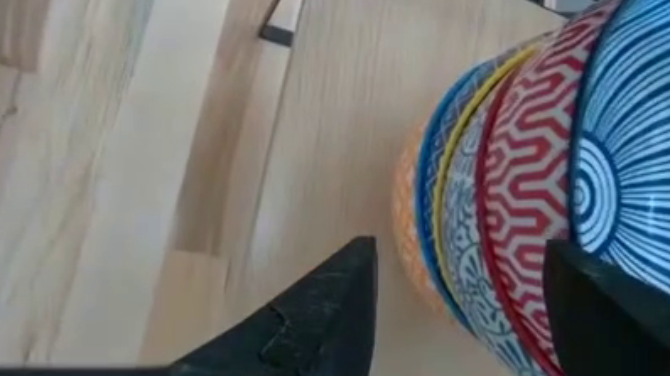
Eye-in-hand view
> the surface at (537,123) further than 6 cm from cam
yes
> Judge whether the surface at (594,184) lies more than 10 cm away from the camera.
yes
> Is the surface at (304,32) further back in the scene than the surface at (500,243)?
yes
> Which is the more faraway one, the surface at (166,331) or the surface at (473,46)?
the surface at (166,331)
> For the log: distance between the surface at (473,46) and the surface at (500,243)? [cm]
about 16.1 cm
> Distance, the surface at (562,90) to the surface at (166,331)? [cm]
about 29.8 cm
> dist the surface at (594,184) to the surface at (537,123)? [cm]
about 8.2 cm
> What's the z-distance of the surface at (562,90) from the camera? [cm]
about 11.7 cm
